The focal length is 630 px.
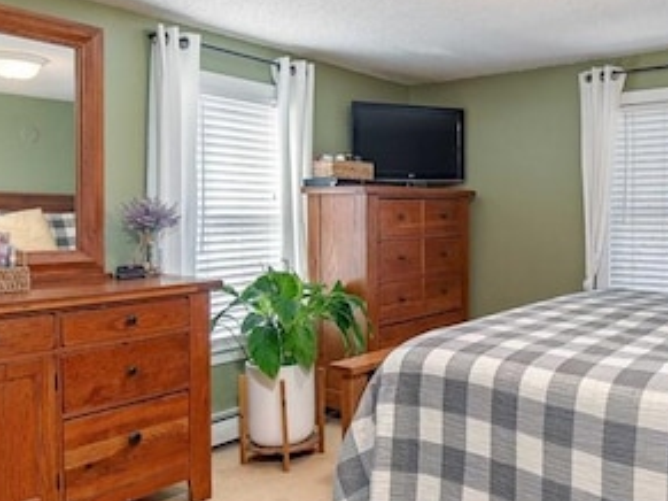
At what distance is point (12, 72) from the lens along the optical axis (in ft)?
10.6

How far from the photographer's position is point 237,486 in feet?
10.8

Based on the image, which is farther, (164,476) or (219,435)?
(219,435)

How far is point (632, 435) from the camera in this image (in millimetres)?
1502

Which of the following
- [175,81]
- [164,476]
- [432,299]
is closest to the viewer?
[164,476]

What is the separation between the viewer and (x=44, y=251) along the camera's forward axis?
333 cm

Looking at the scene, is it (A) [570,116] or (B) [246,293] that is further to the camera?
(A) [570,116]

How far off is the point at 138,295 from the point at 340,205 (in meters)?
1.53

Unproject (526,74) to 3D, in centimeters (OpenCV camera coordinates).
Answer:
(141, -128, 436)

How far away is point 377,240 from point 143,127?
143cm

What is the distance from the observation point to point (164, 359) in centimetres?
301

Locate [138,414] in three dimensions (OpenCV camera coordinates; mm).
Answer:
(-768, 688, 2941)

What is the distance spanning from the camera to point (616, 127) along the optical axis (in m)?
3.85

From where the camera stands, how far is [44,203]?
3.31 metres

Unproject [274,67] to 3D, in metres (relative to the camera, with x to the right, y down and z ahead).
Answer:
(-0.32, -1.13, 4.09)

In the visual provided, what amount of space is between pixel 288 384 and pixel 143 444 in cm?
77

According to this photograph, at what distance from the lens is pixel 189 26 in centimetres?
378

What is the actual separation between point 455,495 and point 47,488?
164 centimetres

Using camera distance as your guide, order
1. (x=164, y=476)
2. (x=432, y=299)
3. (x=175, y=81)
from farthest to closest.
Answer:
(x=432, y=299) → (x=175, y=81) → (x=164, y=476)

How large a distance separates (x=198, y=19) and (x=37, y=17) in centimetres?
76

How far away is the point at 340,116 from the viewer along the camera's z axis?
4568 mm

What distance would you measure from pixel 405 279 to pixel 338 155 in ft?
3.33

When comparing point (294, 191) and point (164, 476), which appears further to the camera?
point (294, 191)
